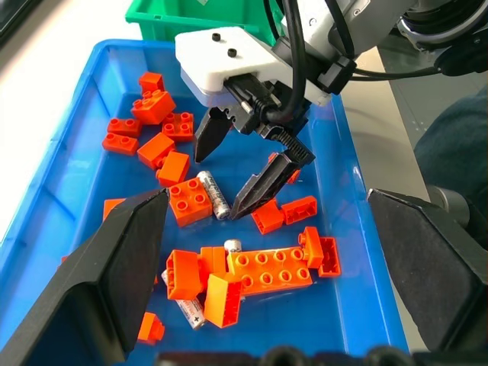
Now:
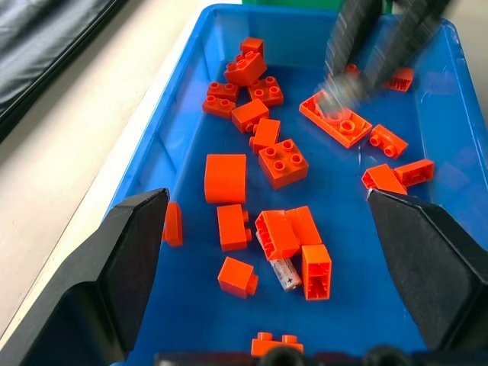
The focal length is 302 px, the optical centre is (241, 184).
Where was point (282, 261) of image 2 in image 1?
[188, 301]
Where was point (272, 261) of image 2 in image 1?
[179, 301]
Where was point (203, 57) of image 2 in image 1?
[97, 95]
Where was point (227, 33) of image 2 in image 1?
[125, 68]
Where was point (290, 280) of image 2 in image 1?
[196, 319]
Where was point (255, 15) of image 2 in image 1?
[151, 50]
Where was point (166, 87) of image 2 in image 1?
[54, 133]
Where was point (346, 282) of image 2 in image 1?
[251, 310]
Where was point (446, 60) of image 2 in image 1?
hidden
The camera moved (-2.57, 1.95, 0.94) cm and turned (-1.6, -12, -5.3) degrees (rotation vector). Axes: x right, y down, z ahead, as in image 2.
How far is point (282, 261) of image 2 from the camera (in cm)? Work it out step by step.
Match in image 1: (188, 301)
Lens distortion: small
Without the rotation = (188, 301) rotated by (1.6, 12, 5.3) degrees = (242, 287)
Shift in x = 242 - 282 = -40 px
Pixels from centre = 242 - 241 = 1 px
Depth = (focal length * move right - pixels from centre * move ahead) / shift = (302 * (-2.57) - 1 * 0.94) / (-40) = (-776.14 - 0.94) / (-40) = -777.08 / (-40) = 19.4 cm
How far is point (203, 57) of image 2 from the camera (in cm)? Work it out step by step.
Match in image 1: (97, 95)
Lens distortion: small
Without the rotation = (97, 95) rotated by (1.6, 12, 5.3) degrees = (176, 83)
Shift in x = 176 - 203 = -27 px
Pixels from centre = 176 - 241 = -65 px
Depth = (focal length * move right - pixels from centre * move ahead) / shift = (302 * (-2.57) - (-65) * 0.94) / (-27) = (-776.14 - (-61.1)) / (-27) = -715.04 / (-27) = 26.5 cm
